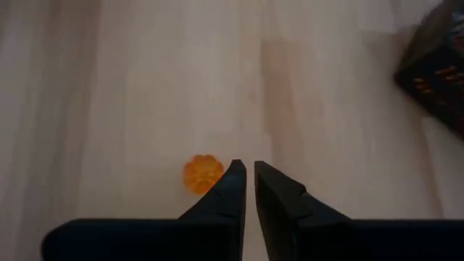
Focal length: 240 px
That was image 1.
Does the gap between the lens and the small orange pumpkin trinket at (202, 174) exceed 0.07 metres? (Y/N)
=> Y.
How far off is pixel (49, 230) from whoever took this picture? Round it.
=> 0.12 metres.
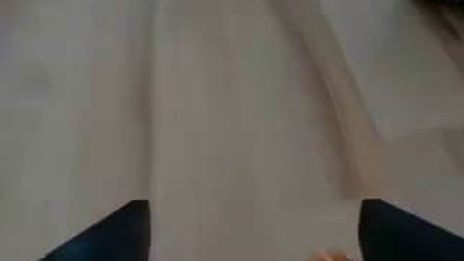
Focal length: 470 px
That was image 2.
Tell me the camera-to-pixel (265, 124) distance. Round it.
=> 0.21 metres.
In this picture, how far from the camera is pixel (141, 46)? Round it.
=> 0.26 metres.
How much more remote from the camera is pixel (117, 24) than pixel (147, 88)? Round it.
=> 0.05 metres.
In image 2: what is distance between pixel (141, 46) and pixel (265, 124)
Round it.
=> 0.10 metres.
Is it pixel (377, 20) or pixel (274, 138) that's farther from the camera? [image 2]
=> Pixel (377, 20).
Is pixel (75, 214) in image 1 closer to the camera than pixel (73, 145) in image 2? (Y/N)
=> Y.
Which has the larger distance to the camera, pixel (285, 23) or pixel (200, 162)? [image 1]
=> Pixel (285, 23).
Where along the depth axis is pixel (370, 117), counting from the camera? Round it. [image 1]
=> 0.19 metres.
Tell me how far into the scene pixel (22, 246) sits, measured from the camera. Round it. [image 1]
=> 0.12 metres.
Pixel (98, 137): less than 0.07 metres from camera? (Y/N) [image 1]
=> N.
